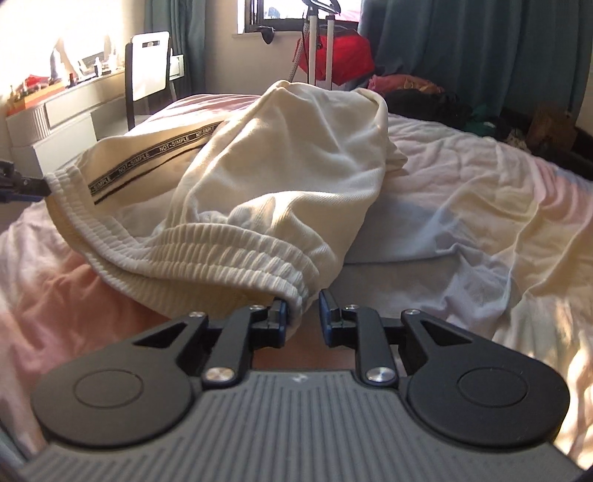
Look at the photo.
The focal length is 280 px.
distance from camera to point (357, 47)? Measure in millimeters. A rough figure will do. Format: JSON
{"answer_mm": 1130}
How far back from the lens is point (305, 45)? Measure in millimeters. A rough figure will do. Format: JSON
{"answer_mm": 1122}
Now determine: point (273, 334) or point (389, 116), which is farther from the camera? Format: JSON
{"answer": "point (389, 116)"}
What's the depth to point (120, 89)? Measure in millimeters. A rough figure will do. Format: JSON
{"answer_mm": 1103}
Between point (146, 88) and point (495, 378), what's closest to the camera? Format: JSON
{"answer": "point (495, 378)"}
